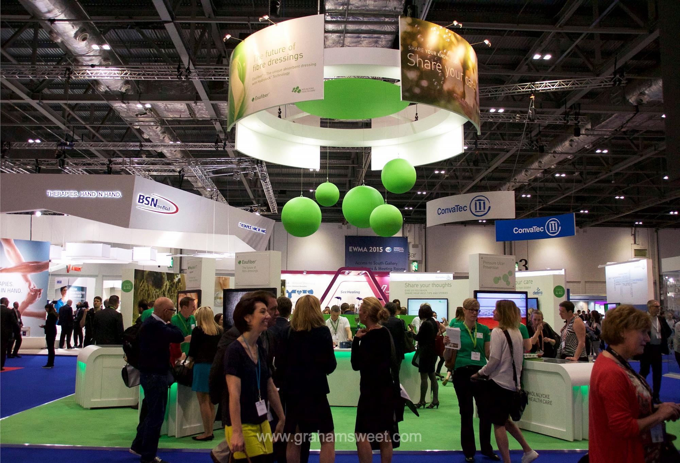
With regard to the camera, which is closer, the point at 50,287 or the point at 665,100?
the point at 665,100

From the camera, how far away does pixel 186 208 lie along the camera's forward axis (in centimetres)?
1002

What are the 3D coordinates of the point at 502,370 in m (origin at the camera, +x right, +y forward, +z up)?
(1.27, 4.03, -1.09)

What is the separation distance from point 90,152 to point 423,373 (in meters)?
12.6

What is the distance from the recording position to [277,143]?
5777 mm

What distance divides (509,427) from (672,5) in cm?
323

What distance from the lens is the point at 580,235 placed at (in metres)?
24.4

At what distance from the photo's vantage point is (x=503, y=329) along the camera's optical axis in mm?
4094

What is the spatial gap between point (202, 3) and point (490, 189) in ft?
43.2

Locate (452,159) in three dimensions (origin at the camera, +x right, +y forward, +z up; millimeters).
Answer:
(3529, 16172, 2258)

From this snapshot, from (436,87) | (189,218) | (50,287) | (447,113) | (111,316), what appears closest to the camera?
(436,87)

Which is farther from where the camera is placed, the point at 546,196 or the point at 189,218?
the point at 546,196

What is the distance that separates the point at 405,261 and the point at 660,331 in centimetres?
1503

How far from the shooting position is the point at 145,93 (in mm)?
10523

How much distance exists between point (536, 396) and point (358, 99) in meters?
3.65

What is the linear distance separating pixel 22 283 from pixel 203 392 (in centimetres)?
1078

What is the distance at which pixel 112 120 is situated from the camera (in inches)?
520

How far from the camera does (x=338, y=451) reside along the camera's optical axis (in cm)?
469

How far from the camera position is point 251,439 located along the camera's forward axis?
8.10ft

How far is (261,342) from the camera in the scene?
2.82 m

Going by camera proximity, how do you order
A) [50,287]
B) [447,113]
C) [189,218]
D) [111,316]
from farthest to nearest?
[50,287], [189,218], [111,316], [447,113]

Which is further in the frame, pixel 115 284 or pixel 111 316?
pixel 115 284

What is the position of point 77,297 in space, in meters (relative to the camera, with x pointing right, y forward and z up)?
(-9.39, 18.41, -2.36)
